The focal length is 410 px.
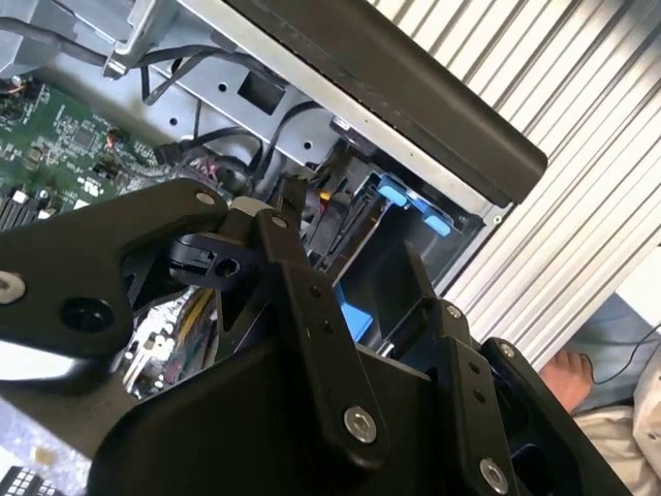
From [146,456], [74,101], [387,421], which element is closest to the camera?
[146,456]

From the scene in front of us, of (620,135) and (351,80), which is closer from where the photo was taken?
(351,80)

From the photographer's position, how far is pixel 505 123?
0.674 ft

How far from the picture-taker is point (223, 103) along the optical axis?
0.810 feet

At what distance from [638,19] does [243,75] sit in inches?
13.82

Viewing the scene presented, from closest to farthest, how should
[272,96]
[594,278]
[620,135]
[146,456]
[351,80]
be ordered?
[146,456]
[351,80]
[272,96]
[620,135]
[594,278]

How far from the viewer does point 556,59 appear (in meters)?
0.36

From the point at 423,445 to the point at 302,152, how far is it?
215 mm

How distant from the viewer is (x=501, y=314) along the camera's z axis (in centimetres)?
45.0

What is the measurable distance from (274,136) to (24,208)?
220mm

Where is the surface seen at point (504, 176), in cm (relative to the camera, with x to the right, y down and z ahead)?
(9.0, -3.7, 20.9)

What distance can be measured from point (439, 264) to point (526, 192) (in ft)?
0.21

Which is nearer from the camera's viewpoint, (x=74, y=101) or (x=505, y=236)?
(x=74, y=101)

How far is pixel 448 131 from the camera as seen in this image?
0.20 meters

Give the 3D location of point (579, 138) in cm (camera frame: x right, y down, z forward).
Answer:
(23.7, -10.2, 38.3)

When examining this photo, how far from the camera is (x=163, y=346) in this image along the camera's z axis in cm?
38.0

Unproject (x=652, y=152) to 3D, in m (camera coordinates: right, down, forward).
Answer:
(0.315, -0.092, 0.394)

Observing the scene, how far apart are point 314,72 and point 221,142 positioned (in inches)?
6.97

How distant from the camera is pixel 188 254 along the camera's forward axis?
0.10m

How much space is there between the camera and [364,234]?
234mm

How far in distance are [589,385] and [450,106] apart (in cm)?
69.2

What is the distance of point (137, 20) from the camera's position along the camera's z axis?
0.17m

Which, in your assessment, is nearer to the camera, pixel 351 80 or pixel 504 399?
pixel 504 399
